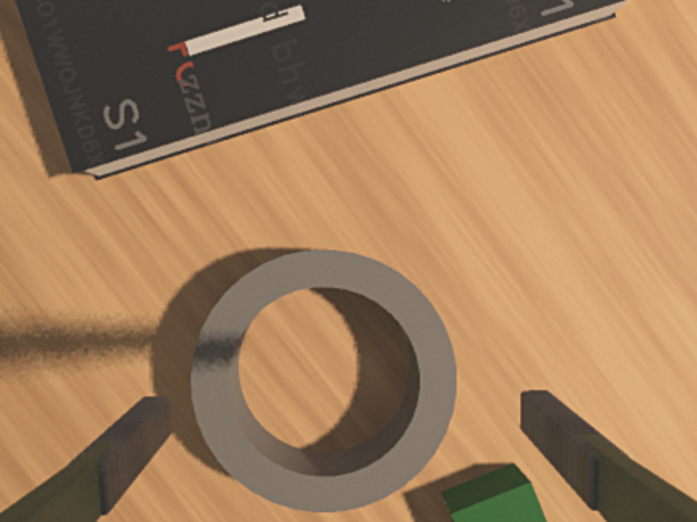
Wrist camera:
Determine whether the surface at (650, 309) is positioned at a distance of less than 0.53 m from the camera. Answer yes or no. Yes.
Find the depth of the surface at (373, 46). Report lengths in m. Roughly 0.195 m.
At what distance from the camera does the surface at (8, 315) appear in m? Roughly 0.211 m.
